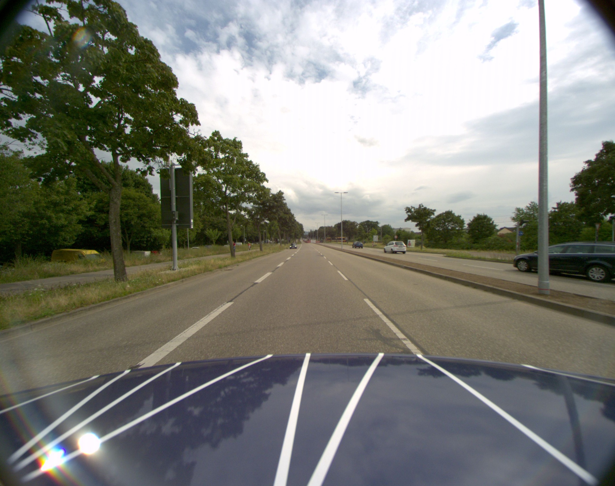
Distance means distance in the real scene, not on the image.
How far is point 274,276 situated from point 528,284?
987 cm

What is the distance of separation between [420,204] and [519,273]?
29784 mm

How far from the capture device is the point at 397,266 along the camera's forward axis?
40.2ft

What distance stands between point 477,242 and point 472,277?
6039cm

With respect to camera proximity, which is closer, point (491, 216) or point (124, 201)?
point (124, 201)

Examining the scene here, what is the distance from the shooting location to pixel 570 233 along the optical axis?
143 ft

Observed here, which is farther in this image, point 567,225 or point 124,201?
point 567,225

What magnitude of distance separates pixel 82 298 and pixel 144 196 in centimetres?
3398

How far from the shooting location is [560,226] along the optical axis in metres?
44.5

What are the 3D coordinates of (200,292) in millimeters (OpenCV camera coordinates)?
(-3914, 1708, 7835)

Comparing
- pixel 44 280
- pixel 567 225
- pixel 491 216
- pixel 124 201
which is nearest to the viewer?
pixel 44 280

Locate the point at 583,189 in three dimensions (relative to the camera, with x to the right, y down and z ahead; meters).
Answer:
(24.99, -5.12, 19.64)

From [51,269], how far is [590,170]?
40737 mm

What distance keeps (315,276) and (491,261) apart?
14.3m

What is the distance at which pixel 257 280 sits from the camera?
9924 mm

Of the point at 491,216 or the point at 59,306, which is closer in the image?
the point at 59,306

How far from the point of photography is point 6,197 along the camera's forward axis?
10.8 m

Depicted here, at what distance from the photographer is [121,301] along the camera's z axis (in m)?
6.38

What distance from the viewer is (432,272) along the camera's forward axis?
8.96 m

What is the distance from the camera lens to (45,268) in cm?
1149

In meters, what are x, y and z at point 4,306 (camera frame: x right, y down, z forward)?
(-7.14, 1.42, 5.06)

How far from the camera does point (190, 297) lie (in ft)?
23.4

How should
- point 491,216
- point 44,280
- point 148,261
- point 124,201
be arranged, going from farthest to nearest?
point 491,216
point 124,201
point 148,261
point 44,280
